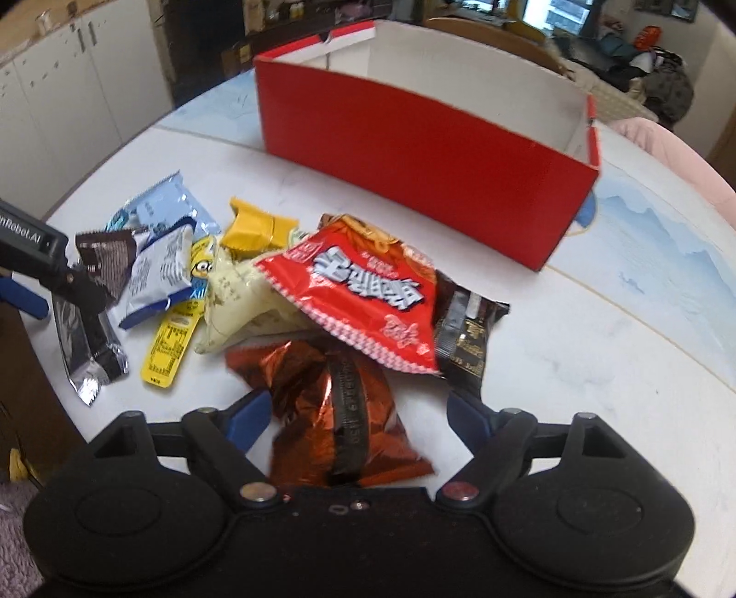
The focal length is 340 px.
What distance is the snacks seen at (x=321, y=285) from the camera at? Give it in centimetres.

16.8 centimetres.

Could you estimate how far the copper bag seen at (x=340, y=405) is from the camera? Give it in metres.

0.121 metres.

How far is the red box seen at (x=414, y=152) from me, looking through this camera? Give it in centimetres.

22.5 centimetres.

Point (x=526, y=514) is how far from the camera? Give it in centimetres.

4.7 centimetres.

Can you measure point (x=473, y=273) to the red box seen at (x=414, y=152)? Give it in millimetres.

99 millimetres.

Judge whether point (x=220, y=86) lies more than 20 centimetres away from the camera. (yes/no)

Yes.

